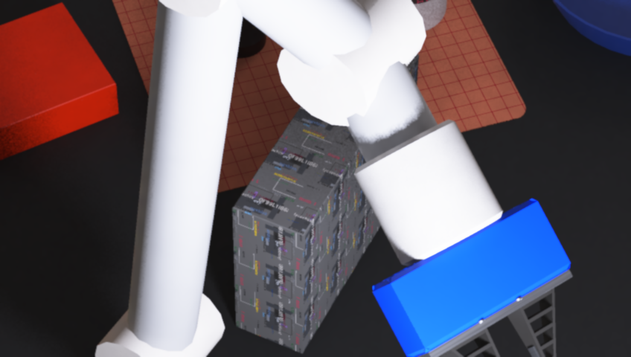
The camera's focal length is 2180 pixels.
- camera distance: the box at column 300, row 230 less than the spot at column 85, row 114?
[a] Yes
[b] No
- a
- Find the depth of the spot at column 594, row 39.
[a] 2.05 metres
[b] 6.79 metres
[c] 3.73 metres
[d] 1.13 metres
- a
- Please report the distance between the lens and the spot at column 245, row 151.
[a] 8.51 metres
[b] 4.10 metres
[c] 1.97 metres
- c
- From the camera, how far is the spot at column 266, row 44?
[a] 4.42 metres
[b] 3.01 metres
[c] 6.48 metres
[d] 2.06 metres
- d
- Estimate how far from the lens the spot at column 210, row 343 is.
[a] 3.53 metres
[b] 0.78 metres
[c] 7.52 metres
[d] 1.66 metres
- d
